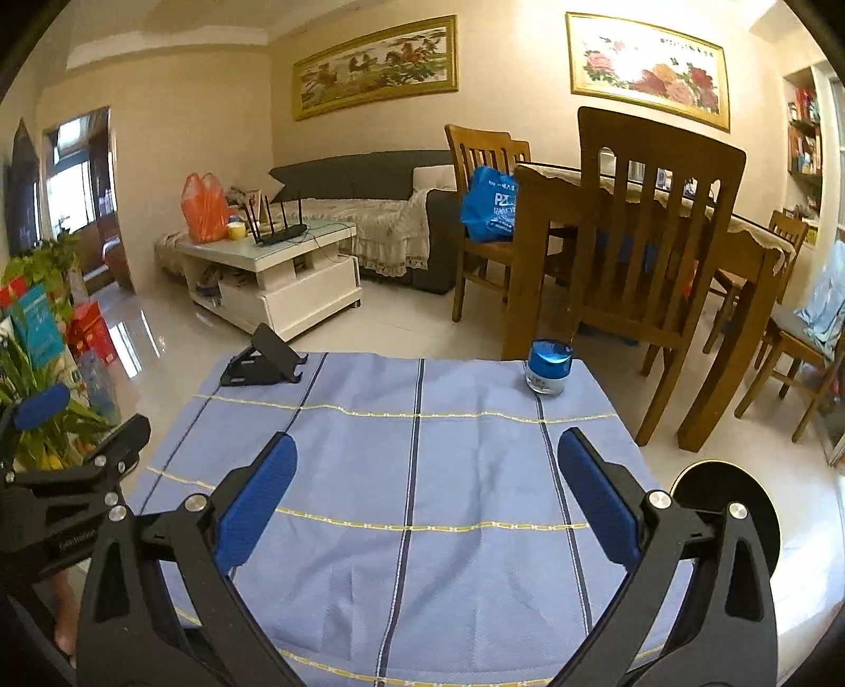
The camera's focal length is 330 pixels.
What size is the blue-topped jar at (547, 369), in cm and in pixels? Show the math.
Real size: about 7.7 cm
Edge pixels: (543, 393), (554, 340)
Size in pixels = sqrt((554 - 543)^2 + (393 - 340)^2) = 54 px
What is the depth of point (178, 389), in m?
1.18
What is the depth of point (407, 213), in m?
1.68
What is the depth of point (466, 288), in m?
1.92
